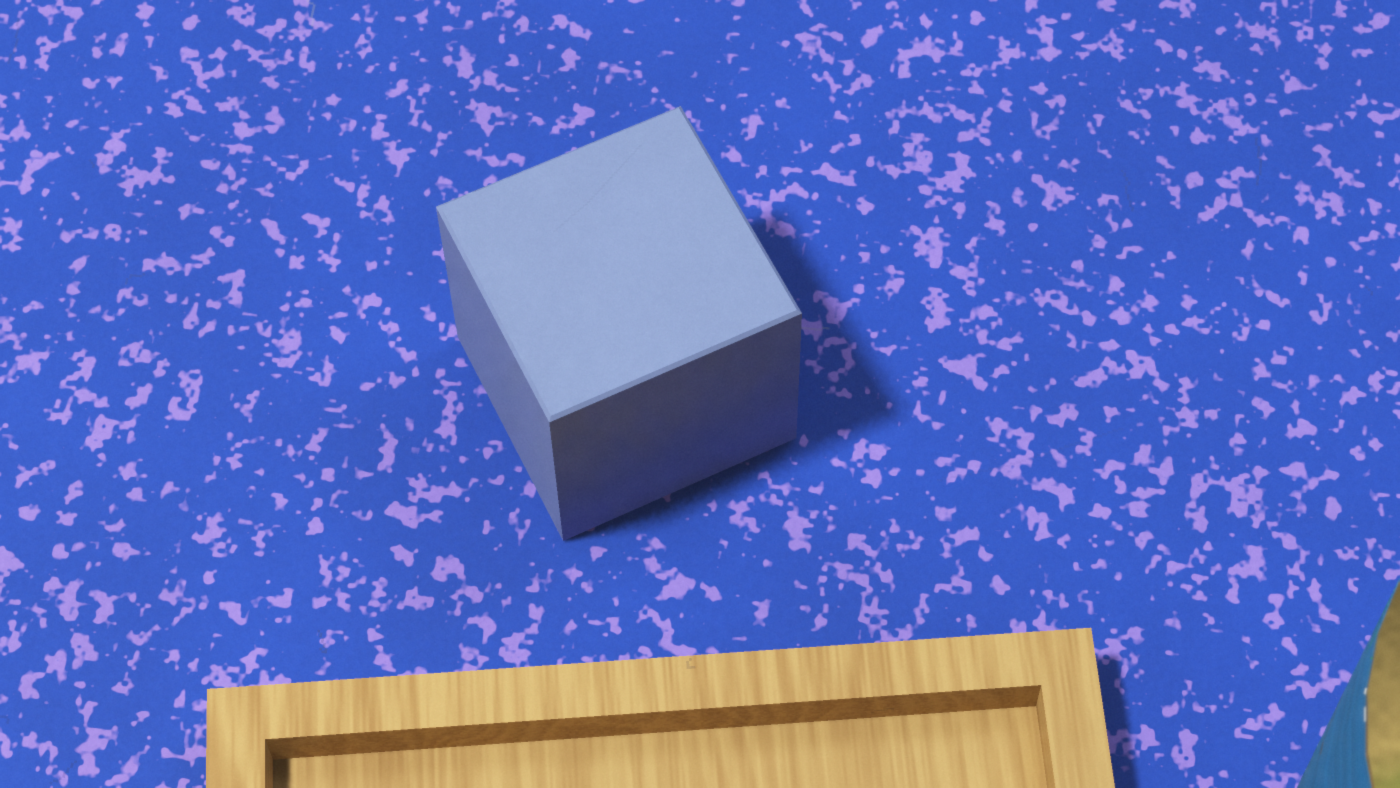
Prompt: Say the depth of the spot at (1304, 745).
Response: Approx. 37.2 cm

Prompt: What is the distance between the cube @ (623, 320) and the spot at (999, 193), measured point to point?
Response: Approx. 7.5 cm

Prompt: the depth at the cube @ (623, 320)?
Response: Approx. 36.3 cm

